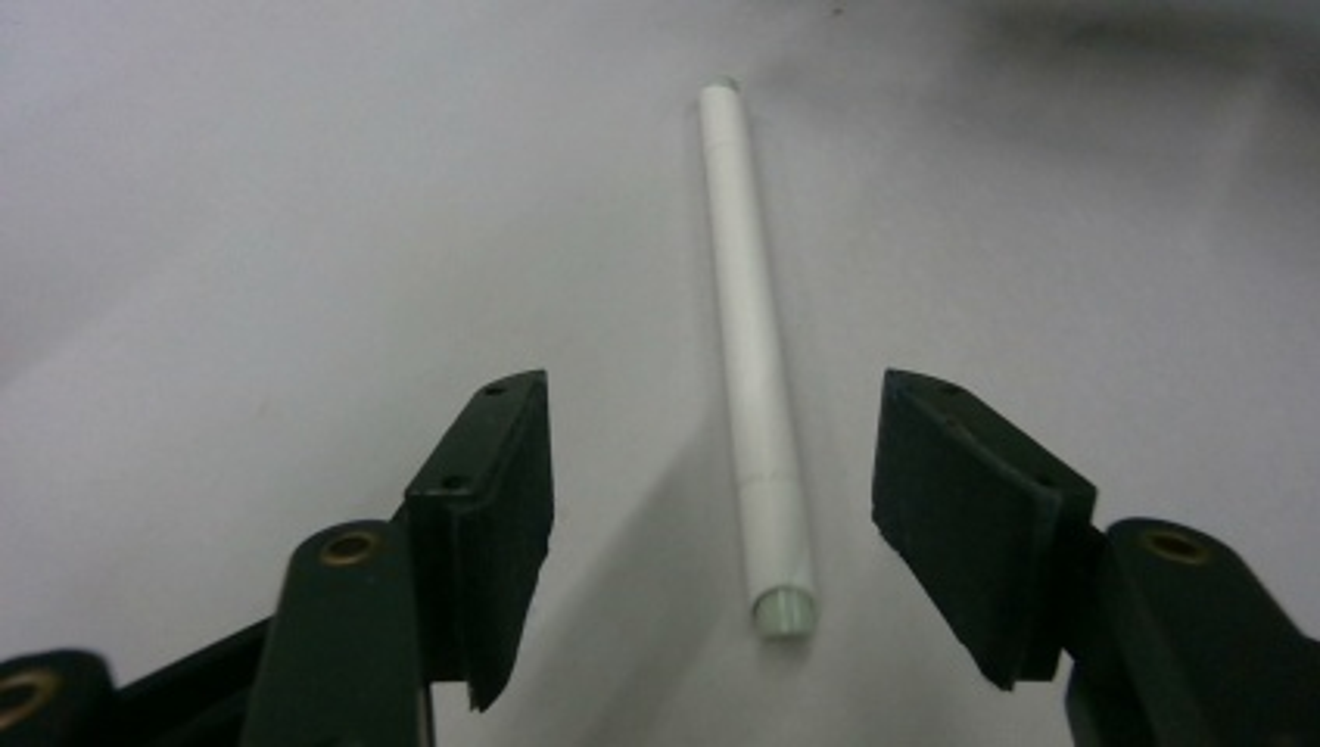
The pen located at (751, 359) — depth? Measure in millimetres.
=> about 152 mm
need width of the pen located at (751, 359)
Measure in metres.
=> about 0.013 m
